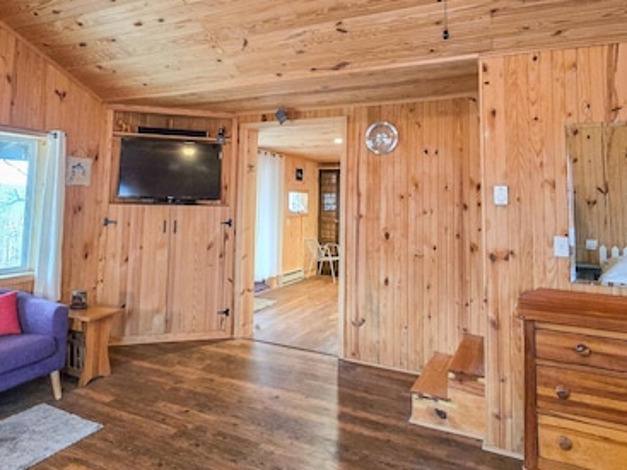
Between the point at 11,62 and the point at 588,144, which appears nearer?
the point at 588,144

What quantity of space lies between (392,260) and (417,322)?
0.55 metres

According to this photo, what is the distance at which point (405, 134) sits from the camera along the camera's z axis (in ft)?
13.1

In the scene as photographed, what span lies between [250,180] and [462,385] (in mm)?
2829

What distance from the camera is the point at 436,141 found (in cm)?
388

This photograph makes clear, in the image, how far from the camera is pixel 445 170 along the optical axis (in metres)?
3.87

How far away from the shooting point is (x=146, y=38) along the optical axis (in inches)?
124

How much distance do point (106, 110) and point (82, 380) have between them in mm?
2421

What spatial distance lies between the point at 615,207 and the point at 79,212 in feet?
13.5

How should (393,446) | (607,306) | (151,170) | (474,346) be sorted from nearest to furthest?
(607,306), (393,446), (474,346), (151,170)

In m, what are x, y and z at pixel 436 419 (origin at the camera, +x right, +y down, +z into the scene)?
(0.76, 1.13, 3.14)

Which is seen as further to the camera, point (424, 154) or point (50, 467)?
point (424, 154)

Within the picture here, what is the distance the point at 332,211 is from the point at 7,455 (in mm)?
6999

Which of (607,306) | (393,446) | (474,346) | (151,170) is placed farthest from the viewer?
(151,170)

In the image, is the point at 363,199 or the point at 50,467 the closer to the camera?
the point at 50,467

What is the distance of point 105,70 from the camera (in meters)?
3.67

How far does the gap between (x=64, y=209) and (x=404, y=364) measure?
3.25 metres

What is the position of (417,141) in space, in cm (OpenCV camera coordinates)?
(90, -85, 395)

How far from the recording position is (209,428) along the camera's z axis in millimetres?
3015

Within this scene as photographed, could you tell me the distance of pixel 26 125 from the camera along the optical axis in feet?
11.7

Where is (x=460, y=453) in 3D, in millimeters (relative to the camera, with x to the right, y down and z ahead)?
(828, 1211, 2882)

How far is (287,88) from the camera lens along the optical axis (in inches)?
142

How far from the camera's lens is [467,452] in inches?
114
